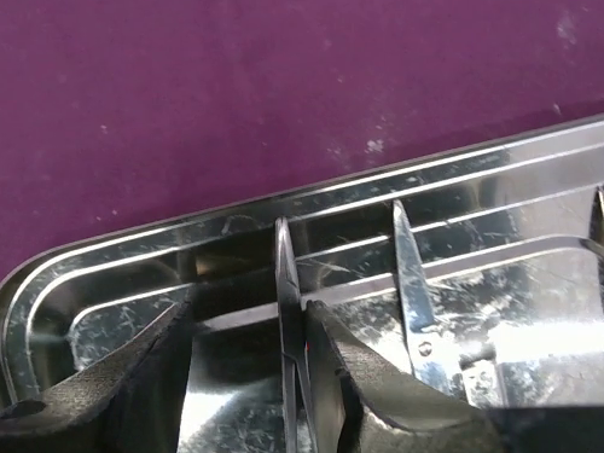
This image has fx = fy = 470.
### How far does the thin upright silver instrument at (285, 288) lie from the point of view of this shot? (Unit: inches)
I'd estimate 5.7 inches.

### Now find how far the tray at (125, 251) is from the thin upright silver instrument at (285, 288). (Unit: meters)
My estimate is 0.052 meters.

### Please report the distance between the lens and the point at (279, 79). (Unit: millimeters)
Roughly 146 millimeters.

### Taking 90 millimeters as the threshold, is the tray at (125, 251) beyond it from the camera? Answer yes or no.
Yes

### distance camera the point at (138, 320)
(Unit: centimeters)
It's 15.0 centimeters away.

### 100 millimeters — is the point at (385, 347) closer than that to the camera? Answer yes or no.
No

